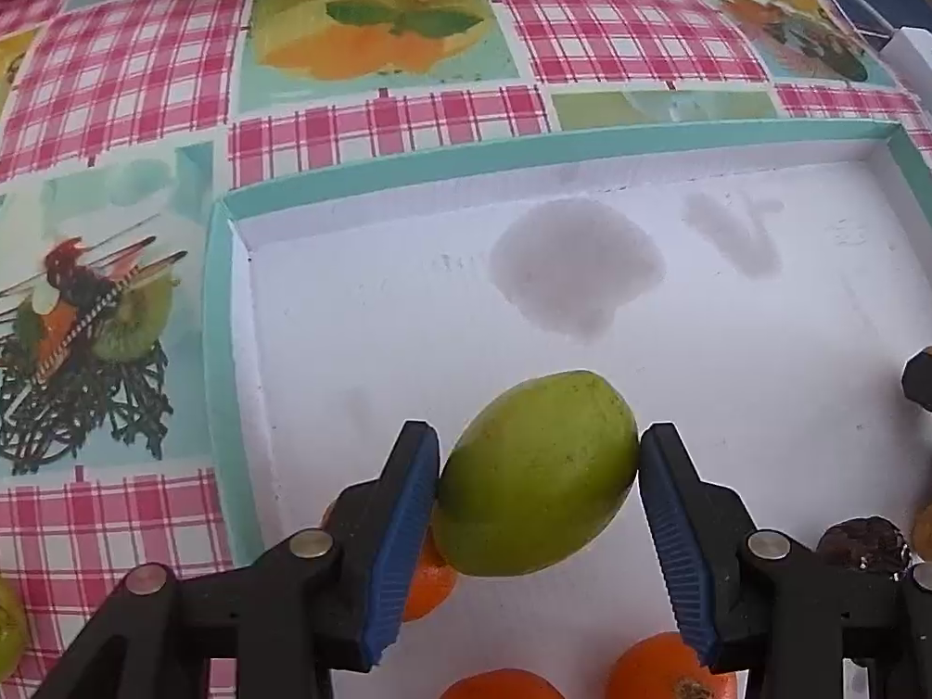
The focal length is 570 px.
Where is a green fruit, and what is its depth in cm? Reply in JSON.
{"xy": [540, 472], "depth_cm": 10.6}
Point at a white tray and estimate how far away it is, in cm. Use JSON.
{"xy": [792, 258], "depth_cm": 21.6}
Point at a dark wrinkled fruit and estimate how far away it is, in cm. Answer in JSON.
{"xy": [870, 542], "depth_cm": 13.9}
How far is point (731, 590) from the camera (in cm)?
6.9
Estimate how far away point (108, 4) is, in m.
0.218
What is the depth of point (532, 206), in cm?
20.1
